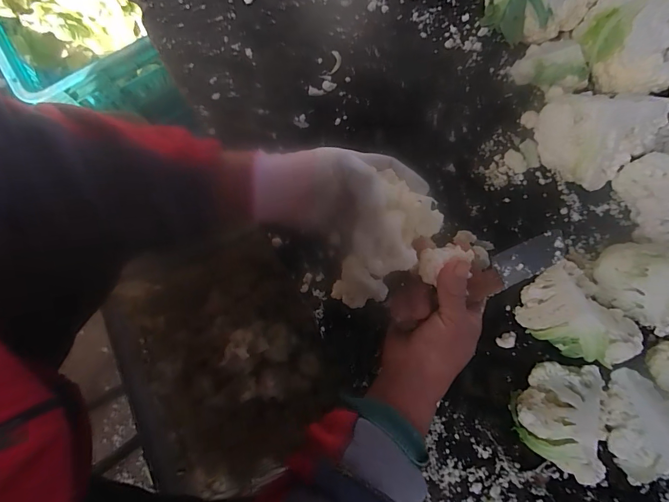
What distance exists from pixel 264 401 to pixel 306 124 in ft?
1.19

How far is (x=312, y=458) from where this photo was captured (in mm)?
275

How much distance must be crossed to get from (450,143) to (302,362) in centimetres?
34.2

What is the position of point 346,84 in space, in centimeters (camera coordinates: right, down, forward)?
(1.5, -20.7, 46.8)

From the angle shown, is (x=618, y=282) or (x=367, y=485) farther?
(x=618, y=282)

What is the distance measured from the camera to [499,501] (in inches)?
14.73

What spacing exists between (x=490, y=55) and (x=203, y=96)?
0.36m

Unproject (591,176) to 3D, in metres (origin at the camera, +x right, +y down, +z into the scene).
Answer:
(0.274, -0.080, 0.400)

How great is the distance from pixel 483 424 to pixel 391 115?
361 mm

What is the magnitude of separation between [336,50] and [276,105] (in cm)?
10.5

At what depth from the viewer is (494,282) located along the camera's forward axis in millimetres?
331

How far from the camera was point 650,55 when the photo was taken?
14.99 inches

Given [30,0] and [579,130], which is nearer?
[579,130]

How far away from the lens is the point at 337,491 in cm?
25.2

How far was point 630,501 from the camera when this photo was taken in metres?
0.37

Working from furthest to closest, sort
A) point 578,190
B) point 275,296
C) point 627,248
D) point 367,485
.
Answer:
point 275,296 → point 578,190 → point 627,248 → point 367,485

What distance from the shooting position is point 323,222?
350 mm

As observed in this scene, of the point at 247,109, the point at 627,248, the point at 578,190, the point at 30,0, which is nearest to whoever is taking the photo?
the point at 627,248

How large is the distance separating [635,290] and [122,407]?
88.0cm

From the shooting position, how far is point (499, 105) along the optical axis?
45.1 centimetres

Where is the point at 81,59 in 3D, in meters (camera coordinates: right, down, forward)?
(-0.501, -0.379, 0.742)

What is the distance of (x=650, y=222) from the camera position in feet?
1.24
